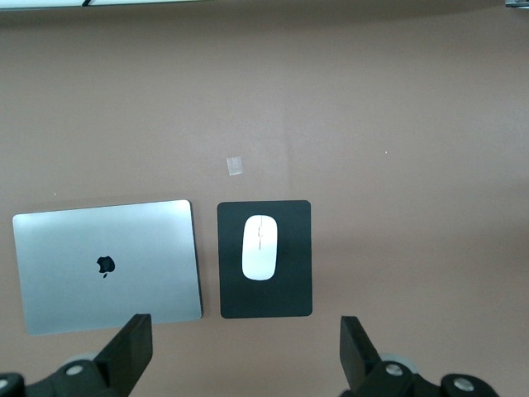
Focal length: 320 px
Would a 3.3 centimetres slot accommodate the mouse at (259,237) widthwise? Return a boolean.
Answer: False
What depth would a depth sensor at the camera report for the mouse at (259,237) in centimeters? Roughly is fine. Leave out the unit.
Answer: 54
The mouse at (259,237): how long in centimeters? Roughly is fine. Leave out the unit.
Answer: 11
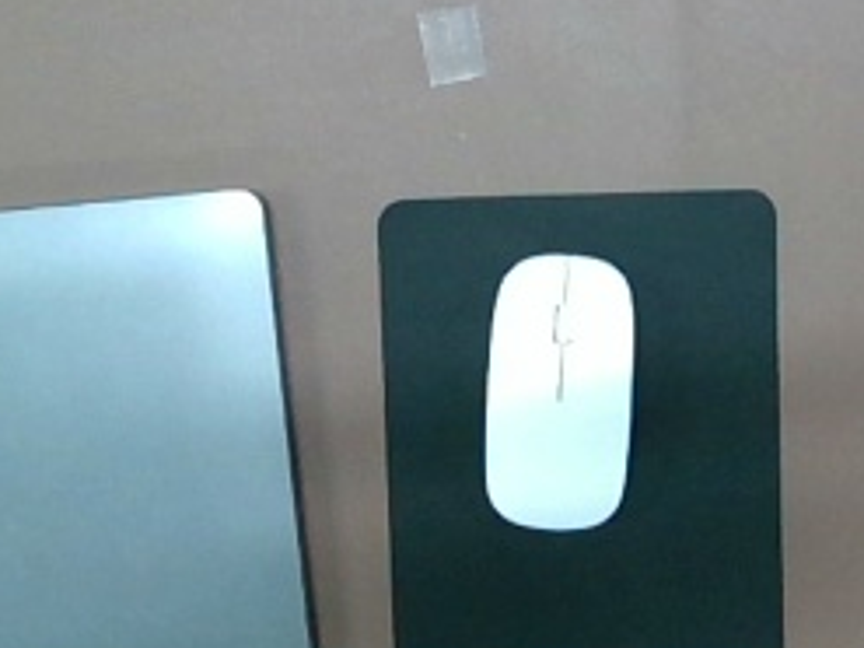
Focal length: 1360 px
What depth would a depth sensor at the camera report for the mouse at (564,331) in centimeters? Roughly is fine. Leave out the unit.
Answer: 54
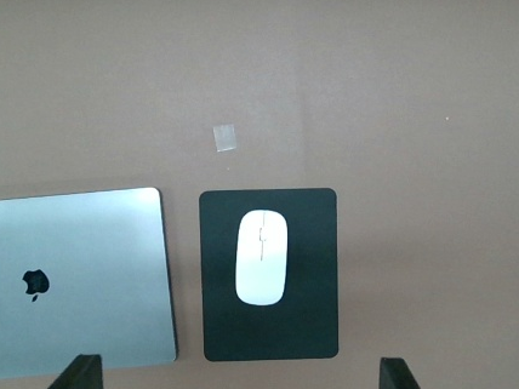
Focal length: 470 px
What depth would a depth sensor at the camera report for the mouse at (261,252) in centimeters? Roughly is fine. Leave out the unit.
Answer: 54
